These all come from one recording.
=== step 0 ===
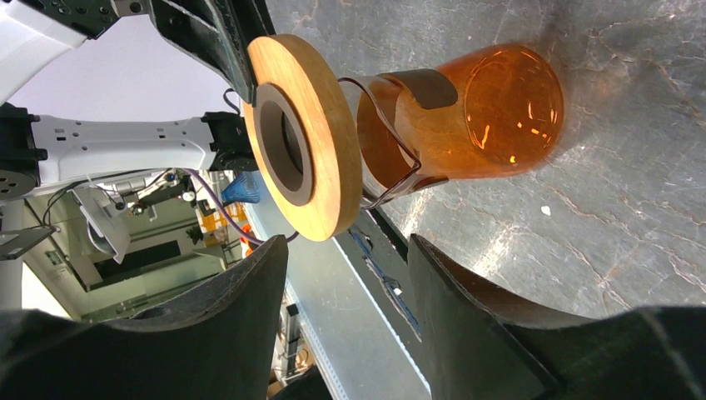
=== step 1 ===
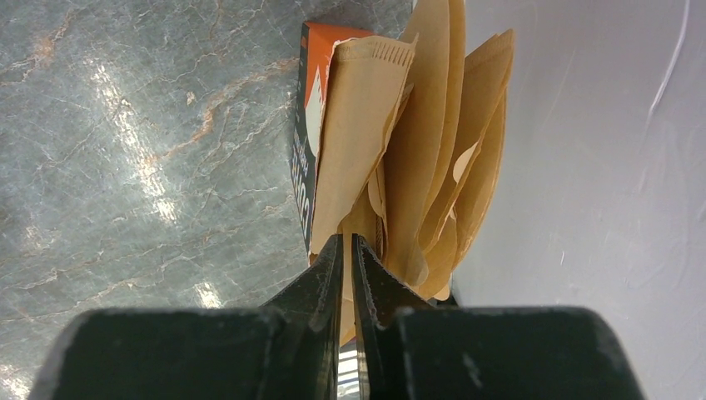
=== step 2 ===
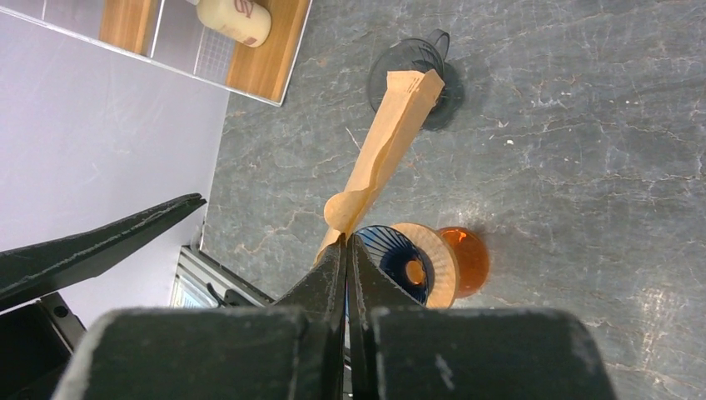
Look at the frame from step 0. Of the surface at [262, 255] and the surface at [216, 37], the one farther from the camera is the surface at [216, 37].
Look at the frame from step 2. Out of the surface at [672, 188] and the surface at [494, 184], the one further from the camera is the surface at [494, 184].
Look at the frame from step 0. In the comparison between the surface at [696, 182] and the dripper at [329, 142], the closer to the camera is the dripper at [329, 142].
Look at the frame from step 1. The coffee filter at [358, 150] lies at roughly 14.3 cm from the camera.
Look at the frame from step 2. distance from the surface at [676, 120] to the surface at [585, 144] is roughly 7.5 cm
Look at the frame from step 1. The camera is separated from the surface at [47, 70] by 25.3 cm.
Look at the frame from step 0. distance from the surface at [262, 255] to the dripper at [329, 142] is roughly 4.9 cm
